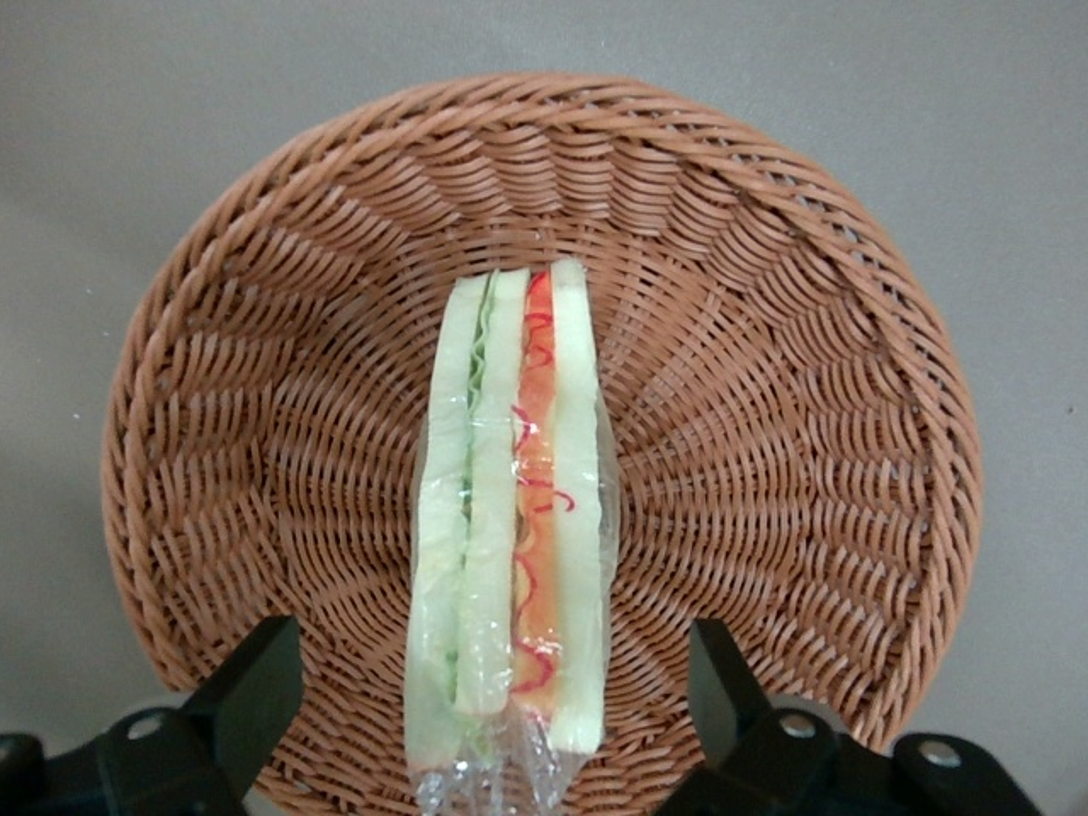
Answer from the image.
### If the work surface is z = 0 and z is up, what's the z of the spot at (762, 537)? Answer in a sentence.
Its height is 1.7 cm.

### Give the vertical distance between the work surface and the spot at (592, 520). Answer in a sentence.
Its height is 9.4 cm.

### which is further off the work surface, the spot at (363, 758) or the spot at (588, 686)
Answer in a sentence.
It's the spot at (588, 686).

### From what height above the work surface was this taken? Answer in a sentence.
It's 26.0 cm up.

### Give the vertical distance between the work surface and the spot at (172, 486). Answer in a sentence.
Its height is 4.2 cm.

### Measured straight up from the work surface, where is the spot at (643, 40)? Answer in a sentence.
It's 0.0 cm up.

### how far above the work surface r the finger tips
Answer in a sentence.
The tips are 11.4 cm up.

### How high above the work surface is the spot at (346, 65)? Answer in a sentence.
Its height is 0.0 cm.

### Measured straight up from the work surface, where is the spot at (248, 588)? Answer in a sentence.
It's 2.5 cm up.

